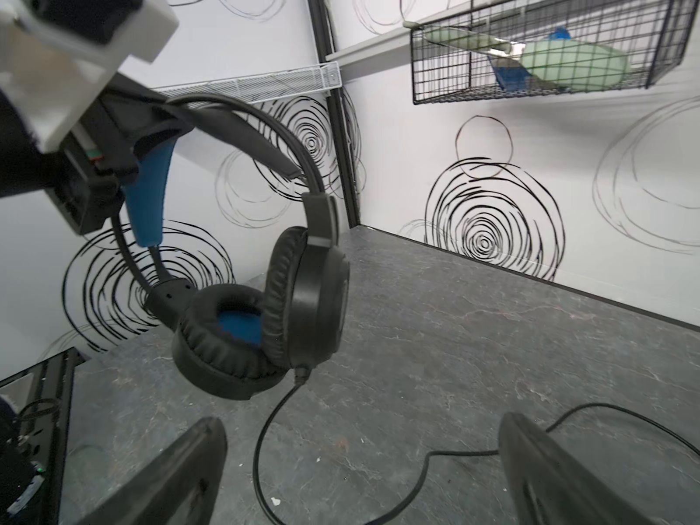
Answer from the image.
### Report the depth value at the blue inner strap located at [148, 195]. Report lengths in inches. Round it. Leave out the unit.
9

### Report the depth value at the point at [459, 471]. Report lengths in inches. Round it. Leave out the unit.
12

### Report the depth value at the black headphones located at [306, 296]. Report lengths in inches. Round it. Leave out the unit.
8

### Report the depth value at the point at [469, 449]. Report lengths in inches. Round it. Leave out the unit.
12

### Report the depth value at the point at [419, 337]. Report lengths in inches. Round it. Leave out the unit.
18

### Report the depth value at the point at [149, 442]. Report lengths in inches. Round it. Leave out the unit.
16

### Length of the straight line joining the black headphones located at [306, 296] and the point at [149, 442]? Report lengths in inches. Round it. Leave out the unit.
14

